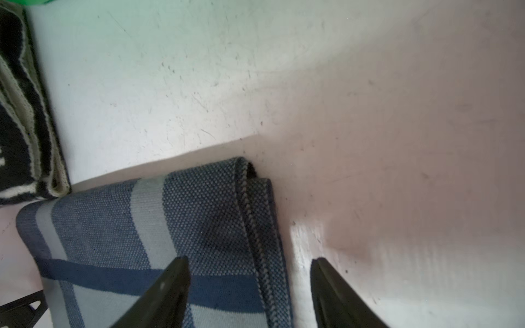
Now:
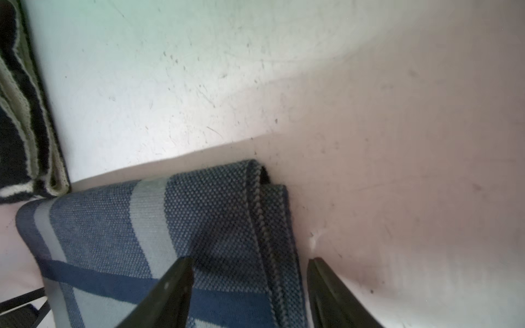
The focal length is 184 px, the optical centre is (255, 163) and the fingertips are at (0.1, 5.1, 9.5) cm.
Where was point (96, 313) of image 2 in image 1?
[95, 308]
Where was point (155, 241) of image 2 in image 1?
[153, 233]
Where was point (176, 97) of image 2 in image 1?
[173, 103]
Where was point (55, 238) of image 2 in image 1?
[57, 236]
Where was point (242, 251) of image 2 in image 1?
[232, 236]
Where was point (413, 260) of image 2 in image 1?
[379, 240]
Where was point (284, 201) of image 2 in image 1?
[268, 192]
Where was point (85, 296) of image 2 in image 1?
[85, 292]
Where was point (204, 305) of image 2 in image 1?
[199, 290]
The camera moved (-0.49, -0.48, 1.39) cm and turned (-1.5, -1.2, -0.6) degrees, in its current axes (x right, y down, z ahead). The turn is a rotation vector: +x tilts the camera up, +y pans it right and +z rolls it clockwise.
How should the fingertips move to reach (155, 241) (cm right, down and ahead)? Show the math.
Same point in image 1: (153, 233)
Lens distortion: small
Without the rotation = (153, 233) rotated by (1.5, 1.2, 0.6) degrees = (158, 226)
Shift in y = 226 − 241 = -15 px
Pixels from centre = 226 − 163 = 63 px
Depth = (focal length × move down − pixels from centre × move ahead) / shift = (184 × (-0.48) − 63 × 1.39) / (-15) = (-88.32 − 87.57) / (-15) = -175.89 / (-15) = 11.7 cm
Right of the camera ≈ -6.4 cm
Down from the camera ≈ 4.6 cm
From the fingertips = (right, down, depth) − fingertips = (-6.4, 4.6, 11.7) − (0.1, 5.1, 9.5) = (-6.5, -0.5, 2.2) cm
Between the fingers? no
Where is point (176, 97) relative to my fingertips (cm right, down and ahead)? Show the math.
Same point in image 1: (173, 103)
Lens distortion: small
Without the rotation = (173, 103) rotated by (1.5, 1.2, 0.6) degrees = (178, 97)
Shift in x = 178 − 176 = 2 px, too small to triangulate
Depth by eye ≈ 12.2 cm
Right of the camera ≈ -5.2 cm
Down from the camera ≈ -4.1 cm
From the fingertips = (right, down, depth) − fingertips = (-5.2, -4.1, 12.2) − (0.1, 5.1, 9.5) = (-5.3, -9.2, 2.7) cm
Between the fingers? no
